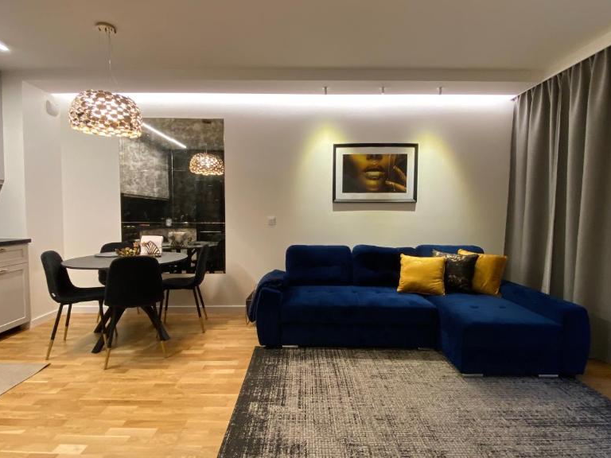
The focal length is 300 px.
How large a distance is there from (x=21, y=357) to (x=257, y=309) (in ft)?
6.98

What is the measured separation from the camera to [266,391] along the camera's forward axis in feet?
7.05

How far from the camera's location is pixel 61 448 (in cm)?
165

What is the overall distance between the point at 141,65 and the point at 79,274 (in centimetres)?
264

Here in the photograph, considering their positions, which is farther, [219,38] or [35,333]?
[35,333]

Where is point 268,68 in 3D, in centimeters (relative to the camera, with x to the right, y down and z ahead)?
(-39, -167, 313)

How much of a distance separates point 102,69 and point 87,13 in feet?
3.15

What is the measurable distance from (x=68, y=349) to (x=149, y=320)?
82cm

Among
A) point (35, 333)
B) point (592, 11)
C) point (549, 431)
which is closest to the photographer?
point (549, 431)

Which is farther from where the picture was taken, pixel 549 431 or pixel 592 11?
pixel 592 11

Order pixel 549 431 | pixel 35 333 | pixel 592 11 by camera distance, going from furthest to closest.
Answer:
pixel 35 333, pixel 592 11, pixel 549 431

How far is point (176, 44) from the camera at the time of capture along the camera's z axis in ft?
8.80

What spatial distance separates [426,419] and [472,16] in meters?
2.88

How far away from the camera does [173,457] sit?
159 cm

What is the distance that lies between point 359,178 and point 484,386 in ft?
8.00

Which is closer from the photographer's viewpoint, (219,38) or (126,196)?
(219,38)

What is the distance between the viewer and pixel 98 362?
2.58 m

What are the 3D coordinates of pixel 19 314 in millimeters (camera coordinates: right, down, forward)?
(-3003, 898, 3129)

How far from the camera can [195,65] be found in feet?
10.1

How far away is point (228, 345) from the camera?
9.58ft

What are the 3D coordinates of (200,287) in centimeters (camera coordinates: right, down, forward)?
(-134, 75, 384)

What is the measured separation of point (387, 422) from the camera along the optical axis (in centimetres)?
184

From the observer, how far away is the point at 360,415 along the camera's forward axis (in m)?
1.90
